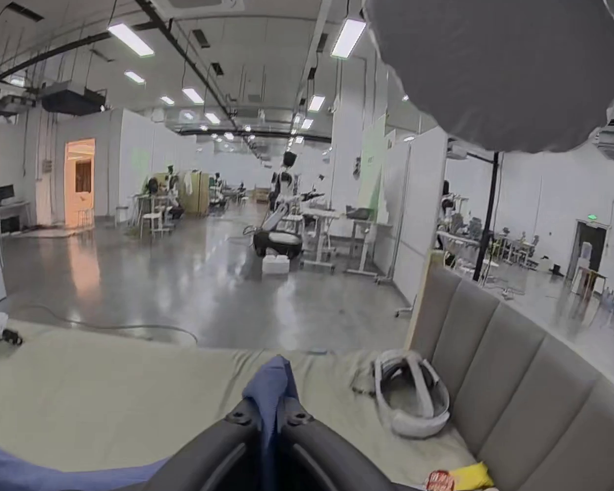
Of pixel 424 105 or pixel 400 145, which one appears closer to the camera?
pixel 424 105

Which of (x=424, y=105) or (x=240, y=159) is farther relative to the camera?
(x=240, y=159)

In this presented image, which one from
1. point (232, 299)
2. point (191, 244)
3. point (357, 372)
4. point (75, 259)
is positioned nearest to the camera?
point (357, 372)

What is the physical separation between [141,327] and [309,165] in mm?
5790

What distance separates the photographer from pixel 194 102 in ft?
21.439

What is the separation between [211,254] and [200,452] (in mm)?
4112

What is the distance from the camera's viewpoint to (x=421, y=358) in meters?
0.792

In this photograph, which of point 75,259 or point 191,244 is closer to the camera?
point 75,259

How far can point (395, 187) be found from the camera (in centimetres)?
354.8

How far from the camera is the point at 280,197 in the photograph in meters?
3.978

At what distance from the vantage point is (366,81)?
5375mm

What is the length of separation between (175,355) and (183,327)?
123.1 cm

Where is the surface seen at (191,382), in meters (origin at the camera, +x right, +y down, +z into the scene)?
(-0.321, 0.383, 0.670)

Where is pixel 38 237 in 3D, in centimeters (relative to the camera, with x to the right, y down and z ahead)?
(-568.7, -43.8, 411.5)

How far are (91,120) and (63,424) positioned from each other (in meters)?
7.640

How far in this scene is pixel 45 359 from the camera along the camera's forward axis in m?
0.573

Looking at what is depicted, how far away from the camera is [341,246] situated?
16.769 feet

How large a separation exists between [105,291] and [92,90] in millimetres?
5927

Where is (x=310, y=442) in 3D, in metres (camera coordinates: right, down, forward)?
(0.003, 0.056, 0.067)

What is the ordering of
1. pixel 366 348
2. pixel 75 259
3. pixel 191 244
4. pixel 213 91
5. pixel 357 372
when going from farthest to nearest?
1. pixel 213 91
2. pixel 191 244
3. pixel 75 259
4. pixel 366 348
5. pixel 357 372

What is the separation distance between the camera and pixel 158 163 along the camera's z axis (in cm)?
654.2

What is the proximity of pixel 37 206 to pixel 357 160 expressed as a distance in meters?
7.529

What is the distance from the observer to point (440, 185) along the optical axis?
7.540ft
